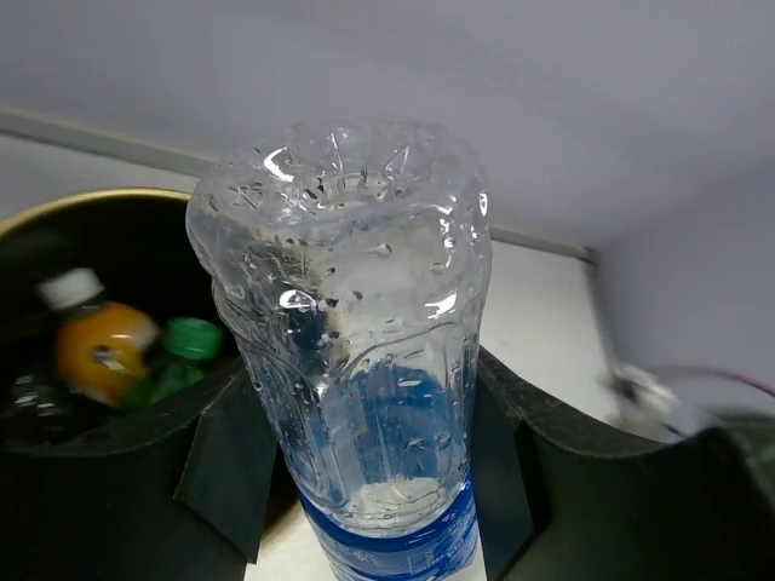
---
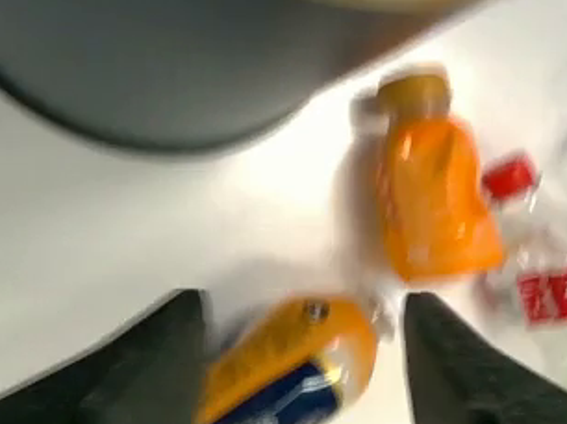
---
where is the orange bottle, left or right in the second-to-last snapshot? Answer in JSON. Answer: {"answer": "left"}
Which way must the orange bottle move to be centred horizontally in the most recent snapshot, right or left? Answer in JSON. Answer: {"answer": "left"}
